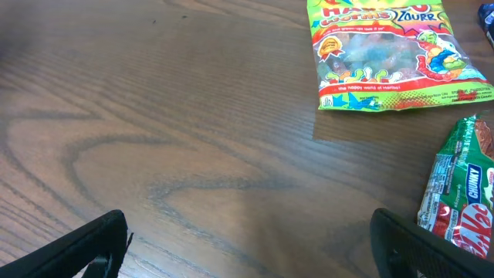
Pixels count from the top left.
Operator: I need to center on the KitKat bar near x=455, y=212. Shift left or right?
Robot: right
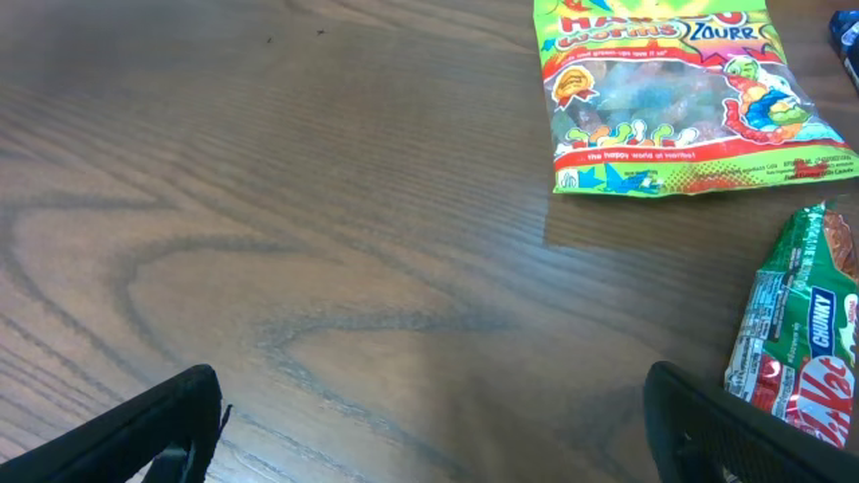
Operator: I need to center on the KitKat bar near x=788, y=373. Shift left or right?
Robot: right
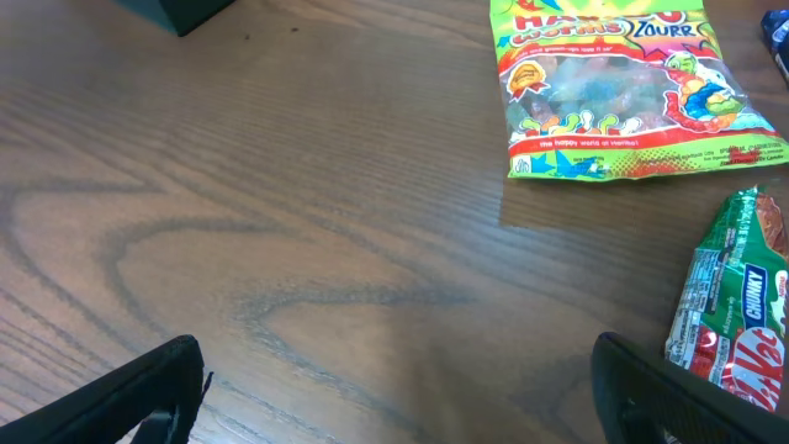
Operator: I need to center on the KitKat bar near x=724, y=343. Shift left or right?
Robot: right
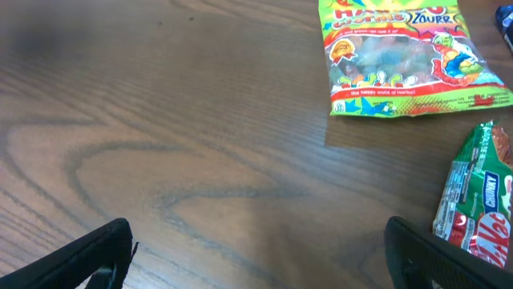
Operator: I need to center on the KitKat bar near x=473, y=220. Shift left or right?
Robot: right
